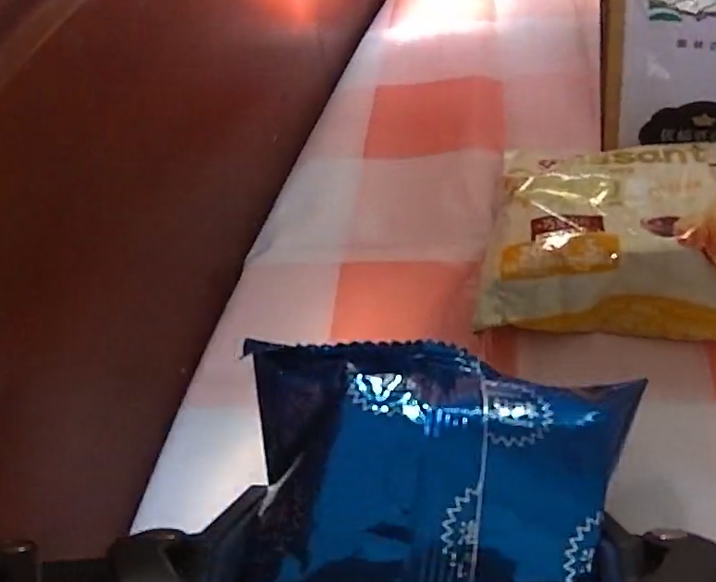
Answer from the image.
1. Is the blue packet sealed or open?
It looks sealed.
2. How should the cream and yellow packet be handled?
Grip it gently so the wrapper doesn't burst and the food inside isn't crushed.
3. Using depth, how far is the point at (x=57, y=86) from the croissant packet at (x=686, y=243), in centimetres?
15.6 centimetres
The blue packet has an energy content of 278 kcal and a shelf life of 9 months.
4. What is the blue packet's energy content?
278 kcal
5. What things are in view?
A shiny blue packet, a cream and yellow food packet, a checked cloth, a dark red-brown surface and part of a printed box or sign.
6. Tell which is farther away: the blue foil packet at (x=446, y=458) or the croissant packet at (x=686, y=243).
the croissant packet
